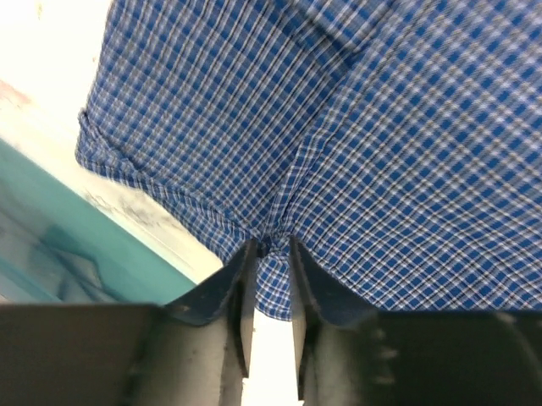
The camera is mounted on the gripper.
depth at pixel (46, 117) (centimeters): 21
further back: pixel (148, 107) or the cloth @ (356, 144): pixel (148, 107)
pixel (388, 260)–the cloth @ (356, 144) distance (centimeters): 6
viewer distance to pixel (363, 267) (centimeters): 17
